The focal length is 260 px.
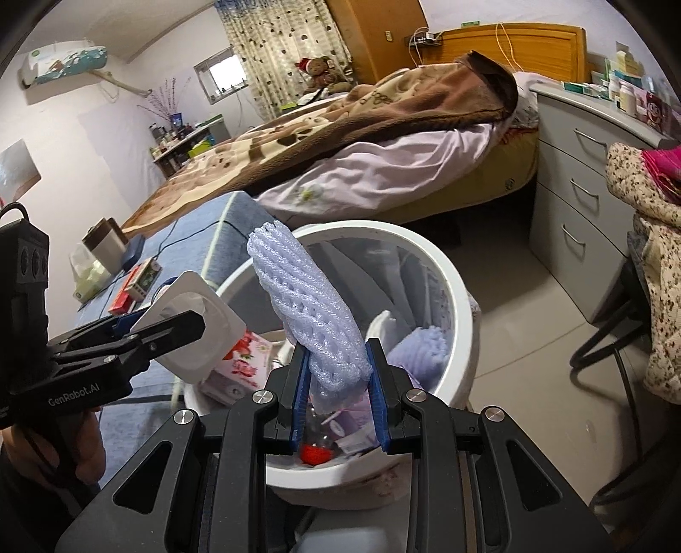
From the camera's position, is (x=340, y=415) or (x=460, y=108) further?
(x=460, y=108)

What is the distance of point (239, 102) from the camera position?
7.000 ft

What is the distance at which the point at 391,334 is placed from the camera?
238 millimetres

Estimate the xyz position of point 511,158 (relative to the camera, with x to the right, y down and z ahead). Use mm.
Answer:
(490, -339, 540)

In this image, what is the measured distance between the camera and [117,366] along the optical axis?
3.18 inches

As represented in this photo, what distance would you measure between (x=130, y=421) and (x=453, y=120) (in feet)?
2.71

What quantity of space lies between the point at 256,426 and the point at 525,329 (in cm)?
76.6

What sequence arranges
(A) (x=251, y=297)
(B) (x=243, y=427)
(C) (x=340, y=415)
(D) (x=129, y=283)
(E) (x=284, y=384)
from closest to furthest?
(B) (x=243, y=427) < (E) (x=284, y=384) < (C) (x=340, y=415) < (A) (x=251, y=297) < (D) (x=129, y=283)

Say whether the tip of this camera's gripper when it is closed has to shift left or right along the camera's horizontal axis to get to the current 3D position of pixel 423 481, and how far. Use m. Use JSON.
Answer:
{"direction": "right", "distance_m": 0.019}

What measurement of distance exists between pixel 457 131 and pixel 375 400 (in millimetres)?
666

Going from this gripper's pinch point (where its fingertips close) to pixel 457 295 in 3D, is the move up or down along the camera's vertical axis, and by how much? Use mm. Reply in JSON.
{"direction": "up", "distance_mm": 27}

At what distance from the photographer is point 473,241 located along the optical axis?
2.794ft

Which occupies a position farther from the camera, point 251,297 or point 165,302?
point 251,297

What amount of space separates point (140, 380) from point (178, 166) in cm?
269.0

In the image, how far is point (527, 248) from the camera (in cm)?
74.6

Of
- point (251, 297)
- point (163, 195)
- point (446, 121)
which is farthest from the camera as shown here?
point (163, 195)

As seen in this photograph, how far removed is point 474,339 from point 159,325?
0.19m

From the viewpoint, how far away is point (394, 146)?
21.47 inches

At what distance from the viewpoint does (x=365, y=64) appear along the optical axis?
154.4cm

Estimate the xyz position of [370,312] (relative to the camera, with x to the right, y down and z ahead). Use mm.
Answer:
(44, 36, 312)

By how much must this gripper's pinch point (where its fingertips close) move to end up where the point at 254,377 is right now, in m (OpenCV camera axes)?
(-0.067, 0.043, 0.070)

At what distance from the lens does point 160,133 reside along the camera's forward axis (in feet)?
6.55

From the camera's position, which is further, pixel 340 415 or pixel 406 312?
pixel 406 312

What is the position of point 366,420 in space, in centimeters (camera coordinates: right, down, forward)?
(2.2, 9.5, 16.0)

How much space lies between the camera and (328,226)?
0.27 metres

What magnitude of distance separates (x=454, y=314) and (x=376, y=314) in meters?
0.16

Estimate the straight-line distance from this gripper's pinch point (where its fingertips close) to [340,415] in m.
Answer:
0.07
